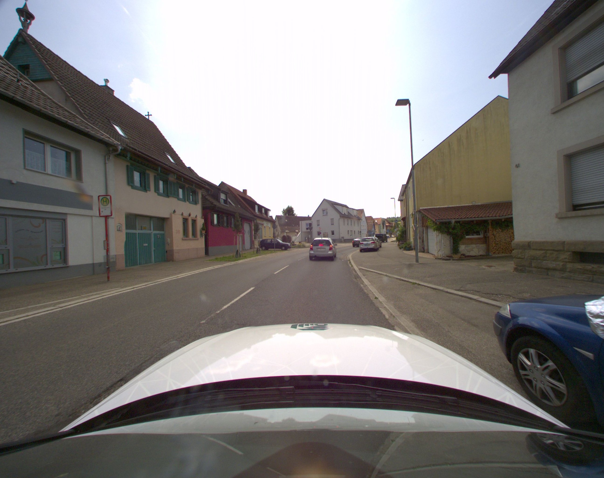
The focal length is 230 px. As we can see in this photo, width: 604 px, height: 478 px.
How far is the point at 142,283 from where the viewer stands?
7927 mm

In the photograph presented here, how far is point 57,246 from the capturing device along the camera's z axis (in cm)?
872

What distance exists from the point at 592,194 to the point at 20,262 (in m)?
17.1

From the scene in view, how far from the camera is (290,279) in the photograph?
8.57m

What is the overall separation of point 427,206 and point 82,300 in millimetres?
19560

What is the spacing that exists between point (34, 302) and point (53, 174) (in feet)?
19.8

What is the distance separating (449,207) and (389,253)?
535cm

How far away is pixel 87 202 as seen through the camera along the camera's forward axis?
9.73m

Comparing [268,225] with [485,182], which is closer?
[485,182]

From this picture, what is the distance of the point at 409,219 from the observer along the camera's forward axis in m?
23.1

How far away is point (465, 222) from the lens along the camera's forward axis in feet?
40.3

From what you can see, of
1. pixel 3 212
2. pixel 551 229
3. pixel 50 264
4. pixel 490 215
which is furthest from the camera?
pixel 490 215

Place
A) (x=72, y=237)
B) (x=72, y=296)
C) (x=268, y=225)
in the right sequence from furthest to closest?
1. (x=268, y=225)
2. (x=72, y=237)
3. (x=72, y=296)

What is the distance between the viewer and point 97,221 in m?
10.2

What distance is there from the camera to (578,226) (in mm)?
5936

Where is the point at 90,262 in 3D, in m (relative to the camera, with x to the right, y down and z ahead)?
(-9.43, 1.09, 9.87)

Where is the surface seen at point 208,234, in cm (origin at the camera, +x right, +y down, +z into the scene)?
(-873, -31, 2015)

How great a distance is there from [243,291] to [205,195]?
51.5ft

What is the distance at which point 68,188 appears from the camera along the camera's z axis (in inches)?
356

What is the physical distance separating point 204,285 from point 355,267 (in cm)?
714

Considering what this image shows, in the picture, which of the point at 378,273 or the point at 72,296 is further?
the point at 378,273

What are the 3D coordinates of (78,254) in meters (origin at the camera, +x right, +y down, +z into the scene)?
(-9.46, 0.67, 9.38)

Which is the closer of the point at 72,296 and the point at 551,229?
the point at 72,296
